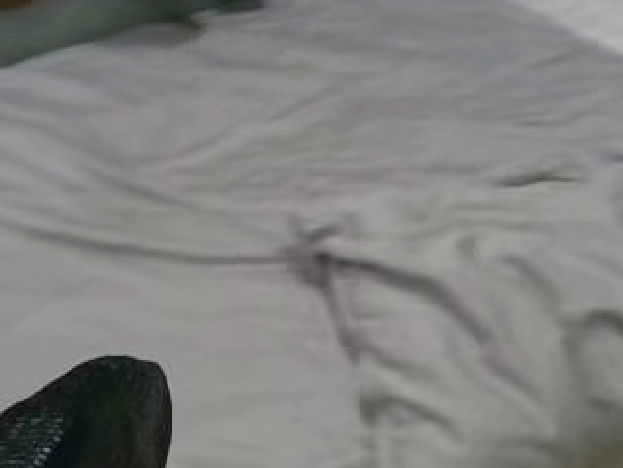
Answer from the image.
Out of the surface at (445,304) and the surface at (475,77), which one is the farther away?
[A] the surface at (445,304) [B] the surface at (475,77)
B
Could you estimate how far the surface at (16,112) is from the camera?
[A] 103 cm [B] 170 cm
A
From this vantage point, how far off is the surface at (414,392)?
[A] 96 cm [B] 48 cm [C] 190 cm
B
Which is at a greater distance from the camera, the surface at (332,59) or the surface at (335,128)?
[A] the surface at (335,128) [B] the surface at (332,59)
B
